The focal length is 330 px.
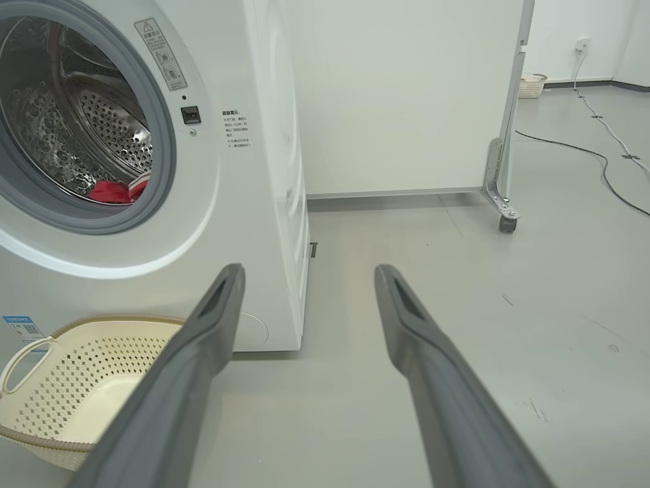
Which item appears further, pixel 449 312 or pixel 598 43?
pixel 598 43

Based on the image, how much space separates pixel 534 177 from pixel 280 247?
117.0cm

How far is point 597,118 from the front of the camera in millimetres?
1827

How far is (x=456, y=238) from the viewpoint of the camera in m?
0.977

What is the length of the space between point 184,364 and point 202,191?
427mm

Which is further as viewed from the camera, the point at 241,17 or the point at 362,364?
the point at 362,364

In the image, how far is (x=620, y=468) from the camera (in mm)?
456

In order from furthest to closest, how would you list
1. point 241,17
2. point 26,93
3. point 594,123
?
point 594,123 > point 26,93 > point 241,17

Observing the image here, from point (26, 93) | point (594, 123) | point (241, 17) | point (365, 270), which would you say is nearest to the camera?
point (241, 17)

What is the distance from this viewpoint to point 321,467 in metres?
0.463

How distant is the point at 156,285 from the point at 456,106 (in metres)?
0.864

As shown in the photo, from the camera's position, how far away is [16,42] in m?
0.467

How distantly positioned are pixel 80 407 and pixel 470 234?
1003 millimetres

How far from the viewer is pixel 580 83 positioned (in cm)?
241.7

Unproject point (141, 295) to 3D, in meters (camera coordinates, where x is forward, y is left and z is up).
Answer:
(0.535, 0.310, -0.086)

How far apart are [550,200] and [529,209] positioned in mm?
97

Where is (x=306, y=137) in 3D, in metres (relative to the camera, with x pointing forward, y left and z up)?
(0.988, 0.056, 0.305)

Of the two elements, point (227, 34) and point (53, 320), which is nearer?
point (227, 34)

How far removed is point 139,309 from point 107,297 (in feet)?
0.178

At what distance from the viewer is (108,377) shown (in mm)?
573

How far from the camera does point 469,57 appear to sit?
34.80 inches

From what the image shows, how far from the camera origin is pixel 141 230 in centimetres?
49.0

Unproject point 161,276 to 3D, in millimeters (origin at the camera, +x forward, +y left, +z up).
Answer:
(514, 262, -51)
